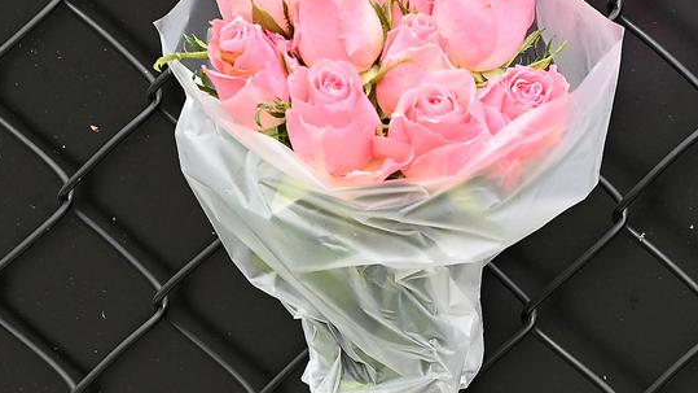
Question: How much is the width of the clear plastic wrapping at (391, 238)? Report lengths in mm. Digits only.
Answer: 181

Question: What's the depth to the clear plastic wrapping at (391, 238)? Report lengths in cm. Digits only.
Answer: 74.1

